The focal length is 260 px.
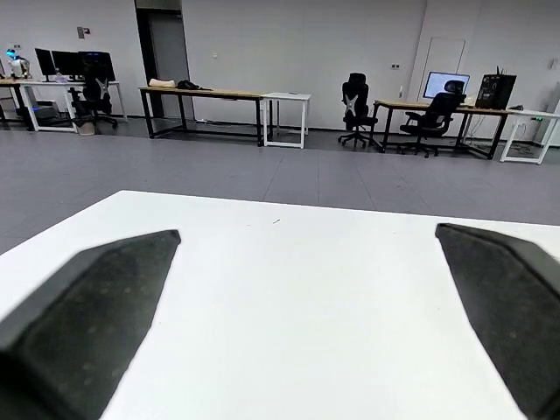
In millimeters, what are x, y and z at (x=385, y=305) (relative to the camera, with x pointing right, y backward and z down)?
(115, -318, 98)

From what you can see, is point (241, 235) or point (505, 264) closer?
point (505, 264)

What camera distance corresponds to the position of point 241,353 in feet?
0.823

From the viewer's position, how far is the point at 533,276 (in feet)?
0.185

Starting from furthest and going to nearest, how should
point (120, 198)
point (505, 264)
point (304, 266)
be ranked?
point (120, 198), point (304, 266), point (505, 264)

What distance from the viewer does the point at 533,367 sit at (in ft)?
0.177

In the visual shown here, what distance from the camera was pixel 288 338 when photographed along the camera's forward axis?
0.269 meters

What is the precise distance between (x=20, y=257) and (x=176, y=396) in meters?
0.326

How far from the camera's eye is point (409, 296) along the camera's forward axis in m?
0.335

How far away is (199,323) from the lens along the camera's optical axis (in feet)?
0.913

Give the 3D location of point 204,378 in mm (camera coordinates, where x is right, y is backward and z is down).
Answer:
(-73, -228, 132)

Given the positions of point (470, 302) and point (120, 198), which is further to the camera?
point (120, 198)

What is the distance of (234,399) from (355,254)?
259mm

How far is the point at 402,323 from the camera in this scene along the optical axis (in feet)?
0.968

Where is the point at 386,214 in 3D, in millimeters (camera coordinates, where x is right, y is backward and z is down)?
(189, -515, -19)

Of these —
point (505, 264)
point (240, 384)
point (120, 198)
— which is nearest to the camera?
point (505, 264)

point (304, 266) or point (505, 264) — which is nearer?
point (505, 264)

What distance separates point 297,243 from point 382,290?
0.144 meters

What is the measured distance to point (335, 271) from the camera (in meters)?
0.366

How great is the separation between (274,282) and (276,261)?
1.73 inches

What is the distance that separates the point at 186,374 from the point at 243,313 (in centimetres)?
8.1

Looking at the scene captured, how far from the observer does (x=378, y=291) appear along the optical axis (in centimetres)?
33.8

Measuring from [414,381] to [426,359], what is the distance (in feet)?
0.100
